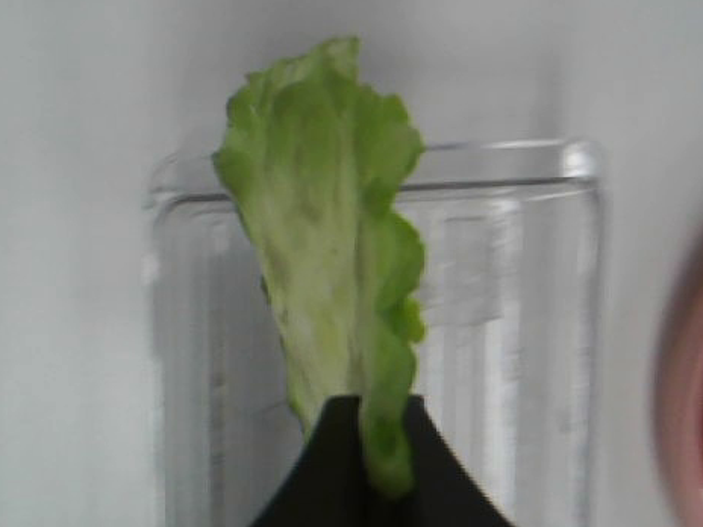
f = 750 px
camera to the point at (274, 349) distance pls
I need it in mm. 261 millimetres
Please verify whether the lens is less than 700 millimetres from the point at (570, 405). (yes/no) yes
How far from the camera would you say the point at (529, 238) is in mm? 273 millimetres
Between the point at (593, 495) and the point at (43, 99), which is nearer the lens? the point at (43, 99)
